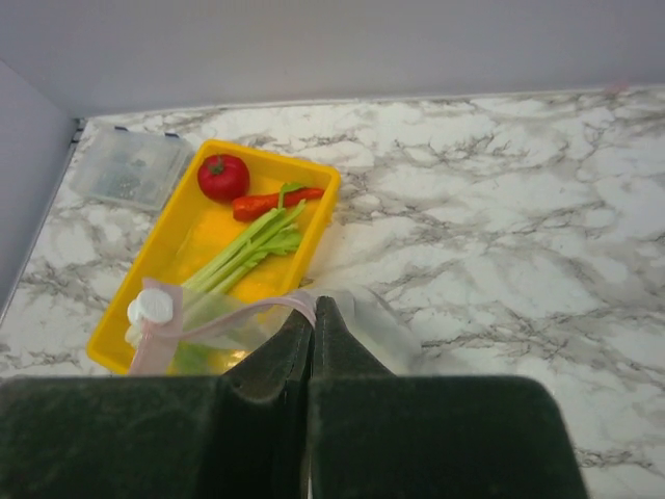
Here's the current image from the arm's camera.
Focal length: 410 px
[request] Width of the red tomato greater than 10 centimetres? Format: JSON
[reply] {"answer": false}
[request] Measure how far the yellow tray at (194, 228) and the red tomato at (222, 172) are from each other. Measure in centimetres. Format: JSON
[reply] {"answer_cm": 11.1}
